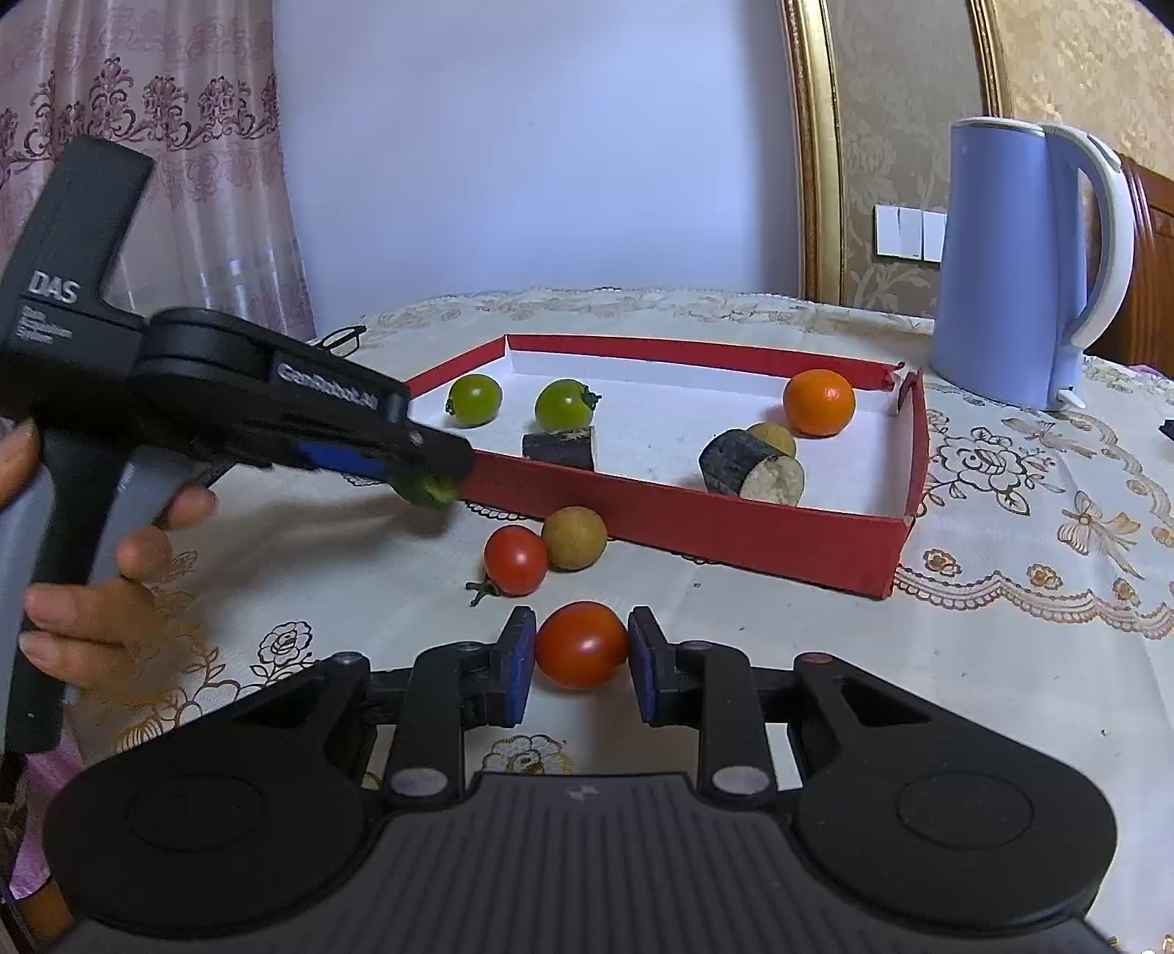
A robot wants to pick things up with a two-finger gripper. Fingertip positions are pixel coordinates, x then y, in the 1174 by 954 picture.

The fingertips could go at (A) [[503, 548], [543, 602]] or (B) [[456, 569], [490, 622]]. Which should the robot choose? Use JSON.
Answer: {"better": "A", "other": "slips"}

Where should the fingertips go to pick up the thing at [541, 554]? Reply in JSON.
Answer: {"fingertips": [[475, 568], [562, 585]]}

